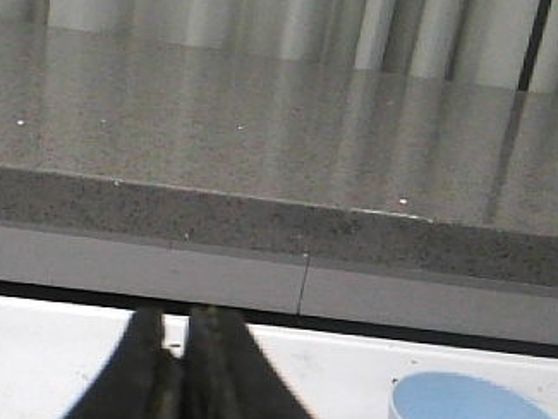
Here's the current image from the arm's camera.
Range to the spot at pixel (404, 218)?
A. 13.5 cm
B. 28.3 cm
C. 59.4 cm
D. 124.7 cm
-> C
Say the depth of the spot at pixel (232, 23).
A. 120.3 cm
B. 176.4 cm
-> A
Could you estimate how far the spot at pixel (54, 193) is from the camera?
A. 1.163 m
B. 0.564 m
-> B
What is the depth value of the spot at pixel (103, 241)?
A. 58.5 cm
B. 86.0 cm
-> A
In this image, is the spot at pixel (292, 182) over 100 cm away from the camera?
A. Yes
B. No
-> B
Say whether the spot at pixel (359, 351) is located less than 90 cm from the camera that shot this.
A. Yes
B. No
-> A
